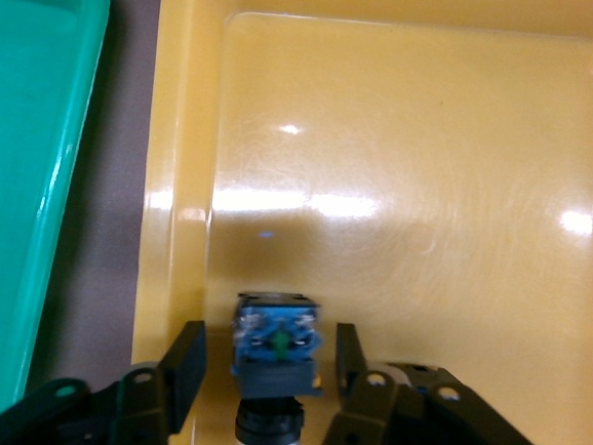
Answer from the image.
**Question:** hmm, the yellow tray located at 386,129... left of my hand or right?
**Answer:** right

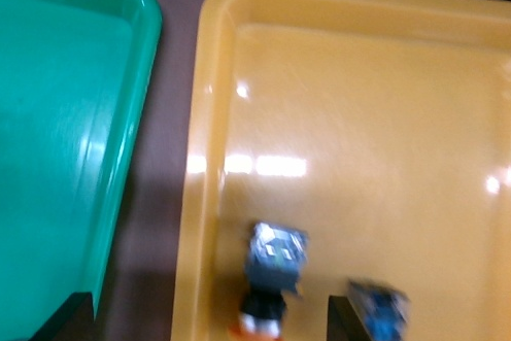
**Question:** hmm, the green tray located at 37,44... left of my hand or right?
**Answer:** left

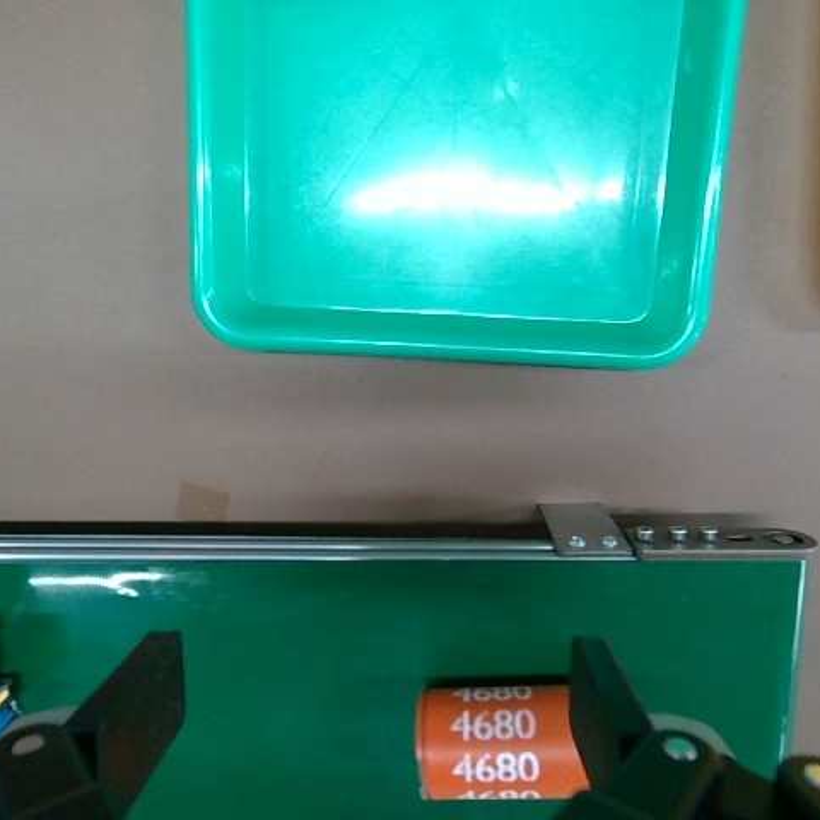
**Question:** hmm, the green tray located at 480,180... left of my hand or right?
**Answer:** right

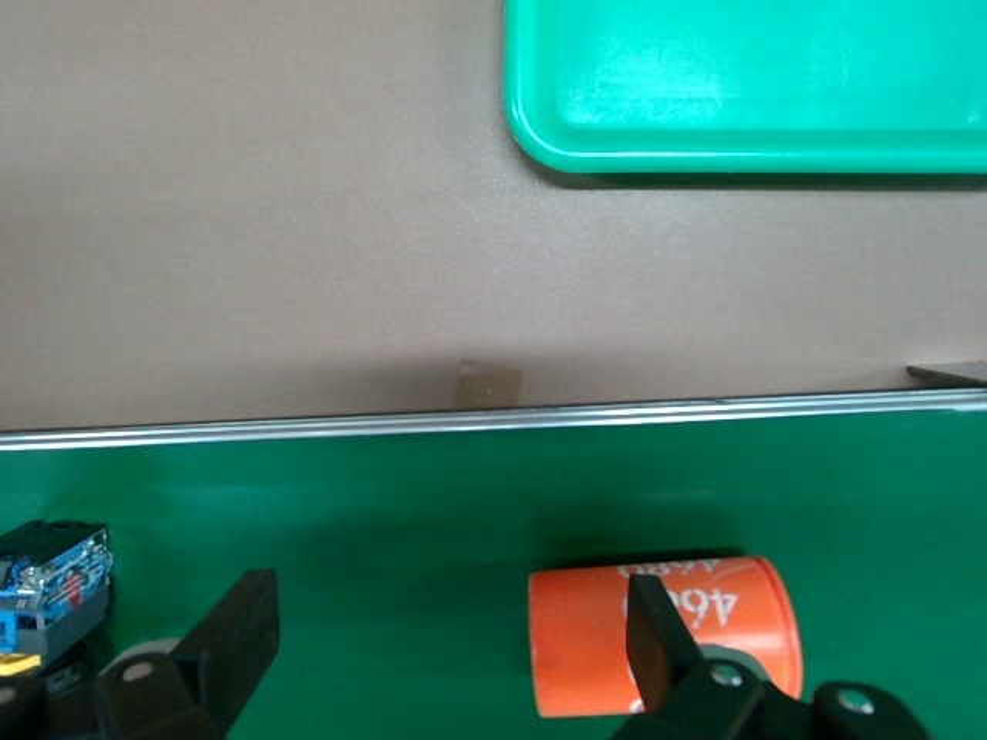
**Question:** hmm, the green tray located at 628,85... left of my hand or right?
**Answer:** right

